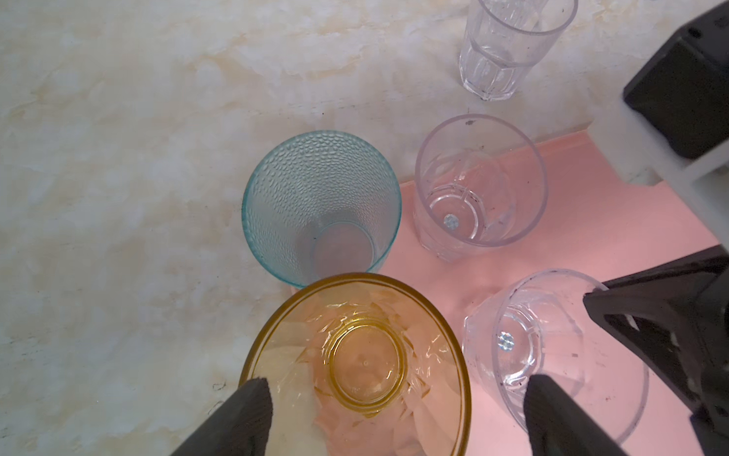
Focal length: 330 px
I'd like the distance from the camera to the desk located at (70, 133). [millimeters] 316
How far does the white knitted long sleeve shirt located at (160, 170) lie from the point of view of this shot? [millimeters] Not in frame.
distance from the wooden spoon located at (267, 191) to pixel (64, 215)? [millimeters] No wooden spoon visible.
Checking: how far is pixel (47, 2) from pixel (185, 416)? [millimeters] 403
What is the distance between the camera and pixel (313, 303)? [millimeters] 136
